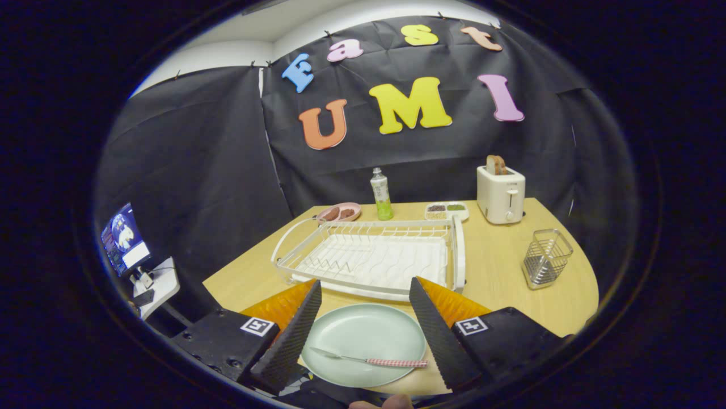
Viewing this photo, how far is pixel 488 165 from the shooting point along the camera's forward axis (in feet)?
1.78

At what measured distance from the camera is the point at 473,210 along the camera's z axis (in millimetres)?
611

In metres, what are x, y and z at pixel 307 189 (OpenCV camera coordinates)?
(-0.387, -0.142, 1.104)

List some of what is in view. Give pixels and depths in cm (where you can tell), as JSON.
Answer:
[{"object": "stand", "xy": [331, 267], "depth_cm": 43.8}, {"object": "white toaster", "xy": [501, 193], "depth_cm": 43.4}, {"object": "green bottle", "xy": [382, 195], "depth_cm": 67.6}, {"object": "wooden table", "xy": [505, 267], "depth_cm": 29.6}, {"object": "spoon", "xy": [371, 360]}, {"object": "white divided tray", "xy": [447, 211], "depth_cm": 64.6}]

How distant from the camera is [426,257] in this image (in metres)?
0.41

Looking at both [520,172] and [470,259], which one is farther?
[520,172]

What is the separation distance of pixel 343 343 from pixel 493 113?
101.6cm

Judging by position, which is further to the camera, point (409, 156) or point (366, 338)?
point (409, 156)

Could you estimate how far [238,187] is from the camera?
2.712ft

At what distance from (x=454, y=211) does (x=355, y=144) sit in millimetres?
599

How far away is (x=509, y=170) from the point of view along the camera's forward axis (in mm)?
474

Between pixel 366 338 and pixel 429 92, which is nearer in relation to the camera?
pixel 366 338

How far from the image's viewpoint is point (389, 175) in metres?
0.89

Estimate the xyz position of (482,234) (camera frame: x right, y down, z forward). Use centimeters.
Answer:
(32.7, 8.4, 44.4)

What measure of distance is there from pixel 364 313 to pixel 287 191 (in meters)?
1.05

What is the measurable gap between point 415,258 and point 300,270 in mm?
301

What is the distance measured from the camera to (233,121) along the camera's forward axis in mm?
713

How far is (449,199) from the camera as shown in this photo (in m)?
0.83
